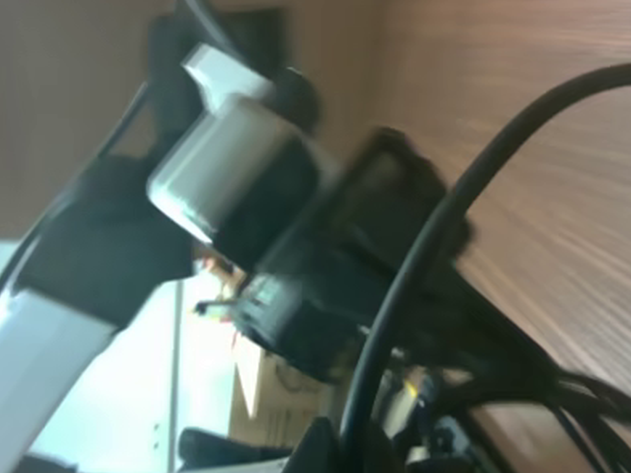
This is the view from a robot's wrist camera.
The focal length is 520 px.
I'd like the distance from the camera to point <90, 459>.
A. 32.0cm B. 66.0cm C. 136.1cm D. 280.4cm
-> D
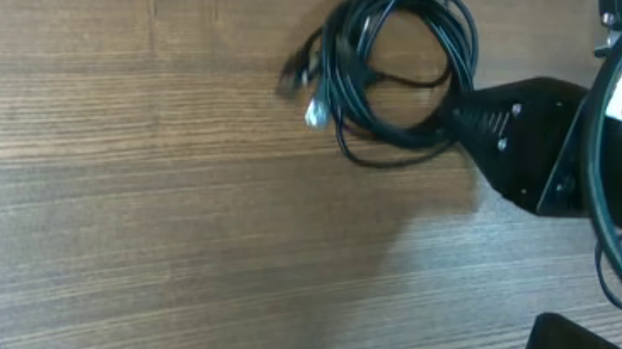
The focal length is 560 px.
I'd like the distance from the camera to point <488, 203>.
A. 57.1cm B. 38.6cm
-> B
